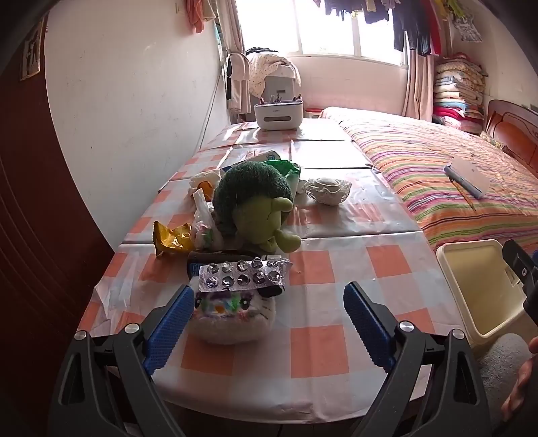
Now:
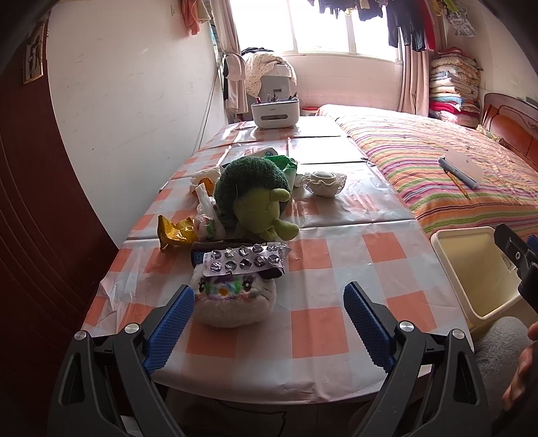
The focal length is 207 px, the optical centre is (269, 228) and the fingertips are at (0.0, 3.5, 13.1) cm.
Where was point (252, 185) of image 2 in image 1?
[253, 193]
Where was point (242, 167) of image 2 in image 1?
[242, 174]
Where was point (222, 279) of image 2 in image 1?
[218, 296]
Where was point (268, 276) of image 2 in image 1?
[267, 294]
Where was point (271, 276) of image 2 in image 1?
[271, 294]
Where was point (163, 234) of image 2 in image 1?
[159, 241]
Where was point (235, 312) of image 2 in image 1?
[232, 331]
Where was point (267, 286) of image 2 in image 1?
[266, 304]
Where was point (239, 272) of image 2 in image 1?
[237, 288]
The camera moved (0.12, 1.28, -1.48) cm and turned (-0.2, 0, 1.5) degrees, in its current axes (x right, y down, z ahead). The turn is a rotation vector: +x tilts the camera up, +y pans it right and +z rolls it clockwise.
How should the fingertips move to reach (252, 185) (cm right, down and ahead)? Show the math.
In image 1: (253, 193)
Lens distortion: small
Corrected for the turn = (253, 193) rotated by (0.2, 0, -1.5) degrees = (252, 193)
Disparity in y = 193 - 185 = 8 px, too small to triangulate
Estimated depth ~ 26.3 cm
Right of the camera = (x - centre x) * depth / focal length = (252 - 269) * 26.3 / 207 = -2.2 cm
Down from the camera = (y - centre y) * depth / focal length = (185 - 228) * 26.3 / 207 = -5.5 cm
Offset = (right, down, depth) - fingertips = (-2.2, -5.5, 26.3) - (0.0, 3.5, 13.1) = (-2.2, -9.0, 13.2) cm
Between the fingers? no
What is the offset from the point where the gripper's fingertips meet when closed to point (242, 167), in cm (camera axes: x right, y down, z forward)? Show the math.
In image 1: (242, 174)
Lens distortion: small
Corrected for the turn = (242, 174) rotated by (0.2, 0, -1.5) degrees = (241, 174)
Disparity in y = 174 - 167 = 7 px, too small to triangulate
Estimated depth ~ 26.0 cm
Right of the camera ~ -3.5 cm
Down from the camera ~ -7.9 cm
Offset = (right, down, depth) - fingertips = (-3.5, -7.9, 26.0) - (0.0, 3.5, 13.1) = (-3.5, -11.4, 12.9) cm
Between the fingers? no
